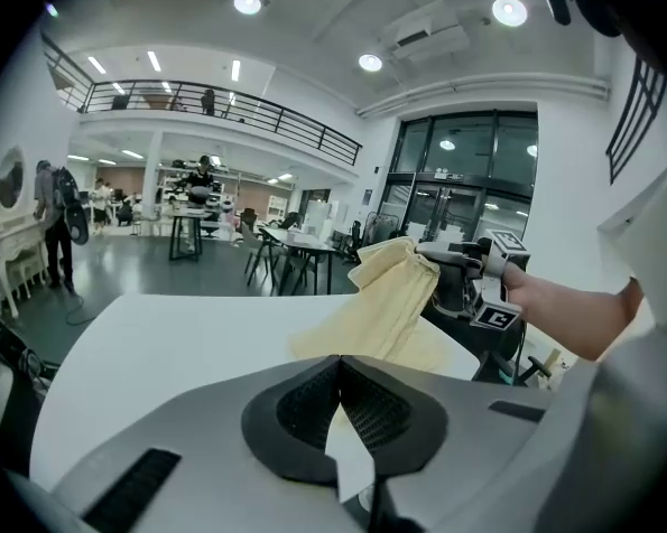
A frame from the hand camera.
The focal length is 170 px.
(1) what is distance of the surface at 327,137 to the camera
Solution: 4.37 m
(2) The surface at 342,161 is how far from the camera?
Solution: 4.64 m
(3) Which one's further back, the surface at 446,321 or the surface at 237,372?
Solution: The surface at 446,321
